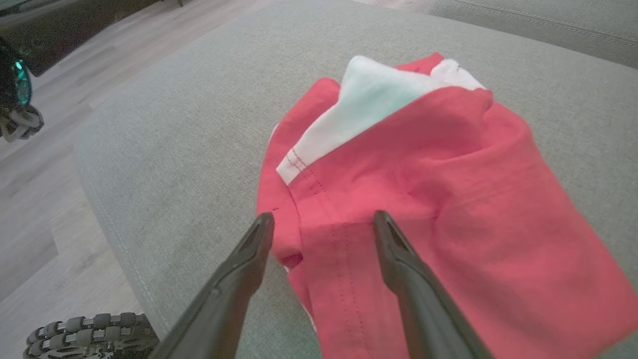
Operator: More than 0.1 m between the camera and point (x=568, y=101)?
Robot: Yes
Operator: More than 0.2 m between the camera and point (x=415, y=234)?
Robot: No
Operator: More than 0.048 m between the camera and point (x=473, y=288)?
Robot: Yes
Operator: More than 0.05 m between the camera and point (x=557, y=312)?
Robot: Yes
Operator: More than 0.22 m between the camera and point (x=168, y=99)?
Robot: Yes
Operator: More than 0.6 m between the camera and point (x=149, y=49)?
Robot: Yes
